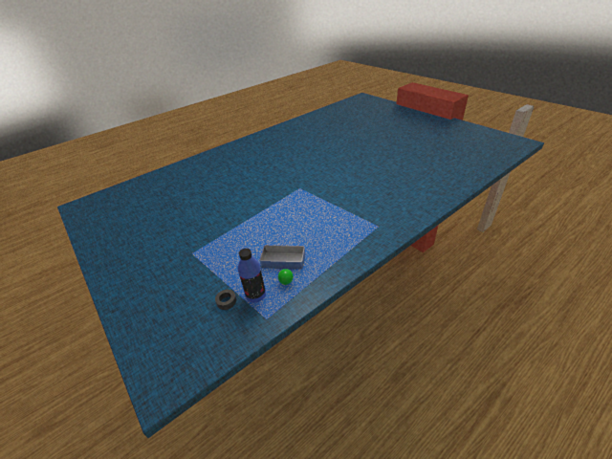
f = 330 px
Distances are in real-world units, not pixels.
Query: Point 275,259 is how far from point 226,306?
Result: 20.7 centimetres
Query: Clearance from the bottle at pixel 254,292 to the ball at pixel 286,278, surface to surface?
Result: 4.0 centimetres
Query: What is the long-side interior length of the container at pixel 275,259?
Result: 11.9 centimetres
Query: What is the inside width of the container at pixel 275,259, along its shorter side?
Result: 6.2 centimetres
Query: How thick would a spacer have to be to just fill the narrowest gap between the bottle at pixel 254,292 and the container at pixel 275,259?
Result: 7.0 centimetres
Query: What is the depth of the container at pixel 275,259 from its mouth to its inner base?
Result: 2.6 centimetres
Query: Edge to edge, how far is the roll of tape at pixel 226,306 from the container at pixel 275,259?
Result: 11.7 centimetres
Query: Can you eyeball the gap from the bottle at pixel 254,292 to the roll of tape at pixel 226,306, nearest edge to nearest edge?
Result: 2.5 centimetres
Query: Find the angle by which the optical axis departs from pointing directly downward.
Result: 50 degrees
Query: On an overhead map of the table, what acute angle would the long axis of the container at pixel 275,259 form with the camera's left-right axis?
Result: 7 degrees
